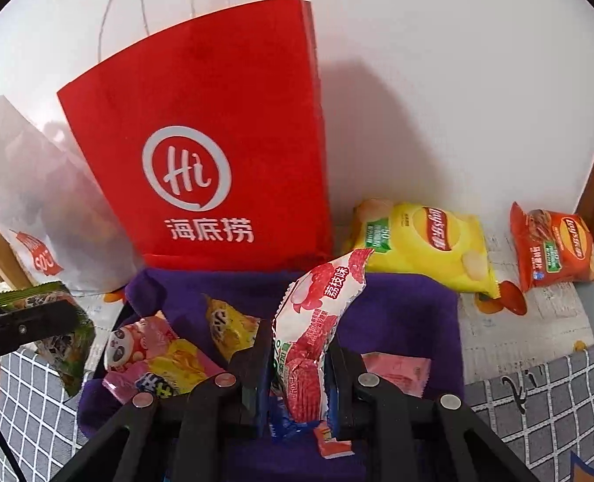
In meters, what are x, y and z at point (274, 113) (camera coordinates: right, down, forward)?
(-0.014, -0.082, 0.159)

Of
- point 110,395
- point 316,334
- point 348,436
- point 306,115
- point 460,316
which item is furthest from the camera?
point 460,316

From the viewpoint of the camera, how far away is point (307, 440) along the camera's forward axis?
17.3 centimetres

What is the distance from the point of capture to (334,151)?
0.999 feet

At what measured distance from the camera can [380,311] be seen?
248mm

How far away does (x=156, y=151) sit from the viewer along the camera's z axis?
0.19 metres

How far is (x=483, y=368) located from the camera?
0.627 feet

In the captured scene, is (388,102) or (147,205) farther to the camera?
(388,102)

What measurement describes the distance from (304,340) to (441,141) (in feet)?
0.98

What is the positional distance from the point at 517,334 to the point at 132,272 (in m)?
0.48

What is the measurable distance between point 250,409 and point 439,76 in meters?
0.33

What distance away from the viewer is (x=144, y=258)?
295 millimetres

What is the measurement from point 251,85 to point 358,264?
5.05 inches

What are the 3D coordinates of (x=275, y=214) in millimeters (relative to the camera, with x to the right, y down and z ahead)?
(-18, -22, 222)

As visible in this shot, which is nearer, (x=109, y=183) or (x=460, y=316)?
(x=109, y=183)

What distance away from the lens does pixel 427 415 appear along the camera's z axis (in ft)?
0.20

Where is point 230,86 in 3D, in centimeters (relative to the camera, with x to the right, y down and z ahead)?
(-4.2, -9.9, 14.9)

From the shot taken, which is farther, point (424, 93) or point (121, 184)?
point (424, 93)

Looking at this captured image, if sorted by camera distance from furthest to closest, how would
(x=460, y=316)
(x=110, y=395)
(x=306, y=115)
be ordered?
1. (x=460, y=316)
2. (x=110, y=395)
3. (x=306, y=115)

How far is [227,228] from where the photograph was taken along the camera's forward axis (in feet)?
0.79

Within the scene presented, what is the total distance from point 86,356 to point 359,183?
1.071 feet

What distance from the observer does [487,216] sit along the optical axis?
0.33m

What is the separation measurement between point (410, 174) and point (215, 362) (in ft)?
1.01
